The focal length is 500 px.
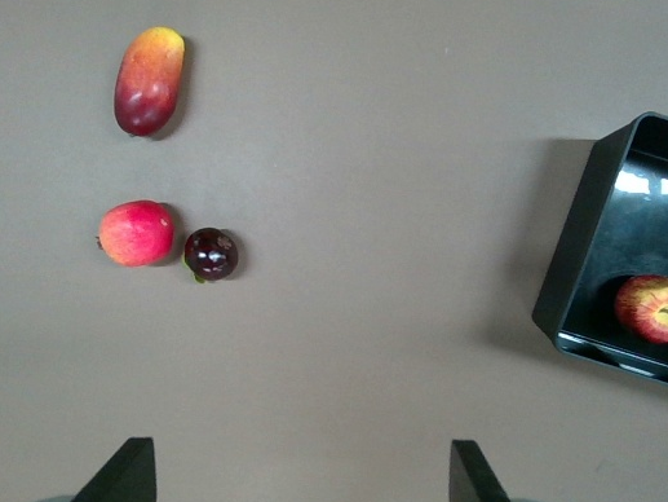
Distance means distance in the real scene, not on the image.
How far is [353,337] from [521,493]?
28.8cm

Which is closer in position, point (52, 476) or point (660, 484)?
point (660, 484)

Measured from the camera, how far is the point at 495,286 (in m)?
0.589

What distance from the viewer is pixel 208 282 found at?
2.001ft

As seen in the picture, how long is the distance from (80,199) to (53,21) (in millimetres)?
209

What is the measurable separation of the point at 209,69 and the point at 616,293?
1.776ft

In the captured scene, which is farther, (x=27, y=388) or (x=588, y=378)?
(x=27, y=388)

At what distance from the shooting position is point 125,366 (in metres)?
0.625

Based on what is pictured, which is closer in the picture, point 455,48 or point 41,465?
point 455,48

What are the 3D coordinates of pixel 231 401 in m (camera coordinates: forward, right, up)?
(0.619, -0.128, -0.189)

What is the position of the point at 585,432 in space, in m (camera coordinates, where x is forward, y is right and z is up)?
(0.595, 0.307, -0.221)

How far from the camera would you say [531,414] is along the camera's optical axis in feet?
1.959

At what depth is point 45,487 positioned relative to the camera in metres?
0.645

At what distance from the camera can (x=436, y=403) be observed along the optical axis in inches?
23.74

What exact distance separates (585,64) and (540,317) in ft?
0.941

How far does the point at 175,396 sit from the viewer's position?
24.55 inches

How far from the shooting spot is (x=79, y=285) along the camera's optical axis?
621 millimetres
